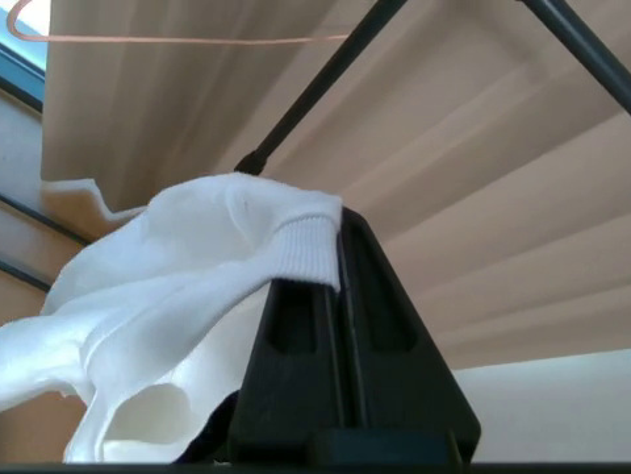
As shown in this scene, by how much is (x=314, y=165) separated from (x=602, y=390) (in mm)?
870

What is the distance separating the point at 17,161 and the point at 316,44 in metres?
0.995

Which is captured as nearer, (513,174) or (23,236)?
(513,174)

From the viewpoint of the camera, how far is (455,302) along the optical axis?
3.812ft

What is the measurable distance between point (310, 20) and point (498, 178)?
418 millimetres

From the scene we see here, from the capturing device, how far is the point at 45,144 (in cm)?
107.7

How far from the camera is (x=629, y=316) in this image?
0.981m

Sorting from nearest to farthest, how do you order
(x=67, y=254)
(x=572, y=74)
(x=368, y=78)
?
1. (x=572, y=74)
2. (x=368, y=78)
3. (x=67, y=254)

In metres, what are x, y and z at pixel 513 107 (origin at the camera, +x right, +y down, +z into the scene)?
(0.300, -0.197, 0.662)

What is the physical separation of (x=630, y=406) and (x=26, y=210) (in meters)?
1.591

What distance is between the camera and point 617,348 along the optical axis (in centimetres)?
107.0

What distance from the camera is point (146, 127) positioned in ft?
3.100

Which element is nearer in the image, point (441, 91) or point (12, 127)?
point (441, 91)

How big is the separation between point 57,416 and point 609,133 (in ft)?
4.331

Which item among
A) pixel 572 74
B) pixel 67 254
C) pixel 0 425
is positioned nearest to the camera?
pixel 572 74

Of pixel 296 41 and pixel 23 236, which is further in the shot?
pixel 23 236

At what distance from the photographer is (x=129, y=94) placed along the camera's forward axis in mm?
899

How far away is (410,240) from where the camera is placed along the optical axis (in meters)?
0.990

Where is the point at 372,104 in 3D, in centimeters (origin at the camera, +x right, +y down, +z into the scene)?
(9.9, -23.1, 75.0)

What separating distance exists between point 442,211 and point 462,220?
0.047 metres

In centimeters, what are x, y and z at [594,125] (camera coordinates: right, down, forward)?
(40.7, -16.2, 64.0)

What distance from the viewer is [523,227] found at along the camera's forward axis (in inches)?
33.49

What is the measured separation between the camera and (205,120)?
930 mm
